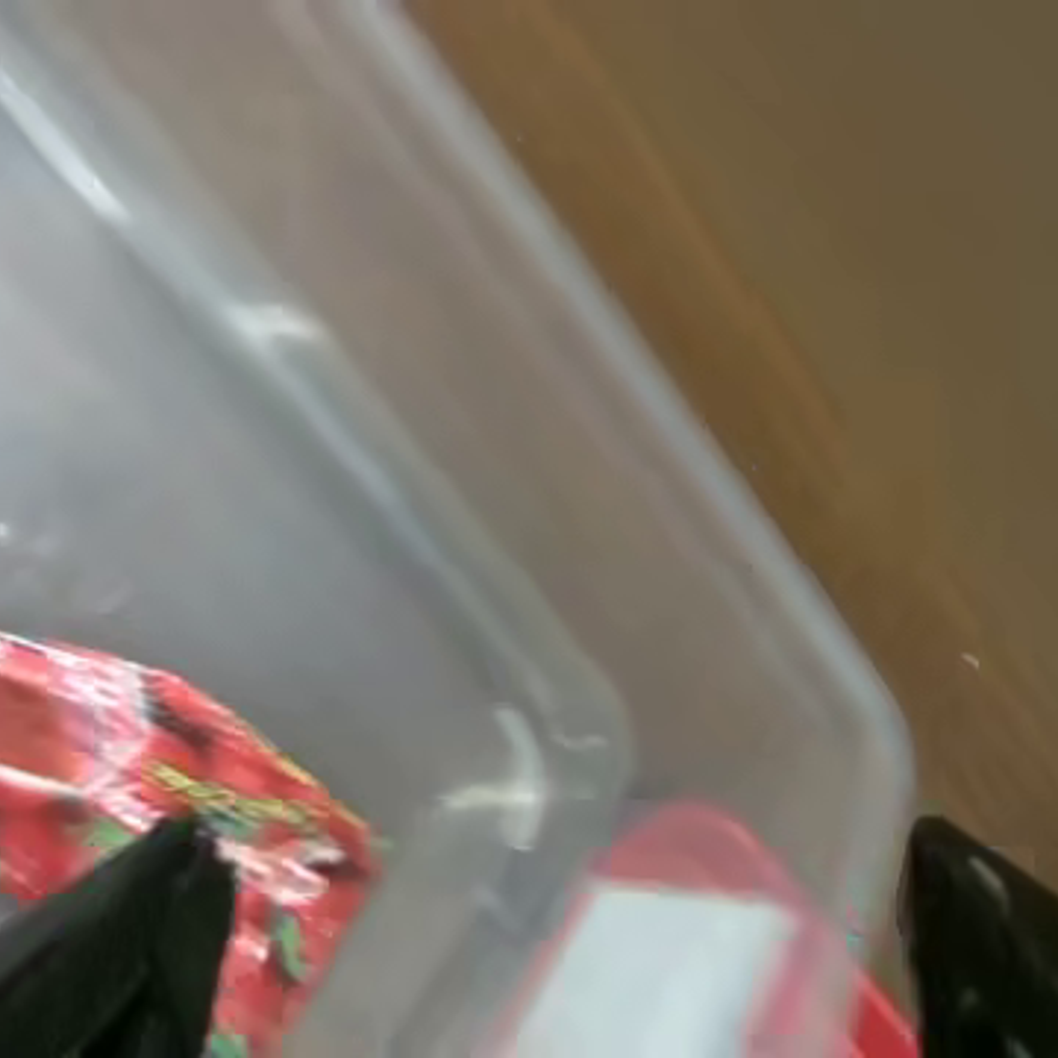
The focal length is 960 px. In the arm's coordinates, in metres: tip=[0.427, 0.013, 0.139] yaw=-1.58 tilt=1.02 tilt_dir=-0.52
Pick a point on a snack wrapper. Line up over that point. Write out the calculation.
Snack wrapper: pixel (36, 750)
Where the gripper would land: (131, 887)
Gap right in the image: about -0.023 m
Gap up in the image: about 0.026 m
Image right, in the arm's axes = (cos(yaw), sin(yaw)) = (cos(-1.58), sin(-1.58)) = (-0.009, -1.000)
Image up, in the arm's axes = (-sin(yaw), cos(yaw)) = (1.000, -0.009)
Move = gap right * image right + gap up * image up = -0.023 * (-0.009, -1.000) + 0.026 * (1.000, -0.009) = (0.026, 0.023) m
Goal = tip + move = (0.427, 0.013) + (0.026, 0.023) = (0.453, 0.036) m
Length of the move = sqrt(0.026^2 + 0.023^2) = 0.035 m
Lined up before the move (within 0.02 m)? 0.035 >= 0.02, so no
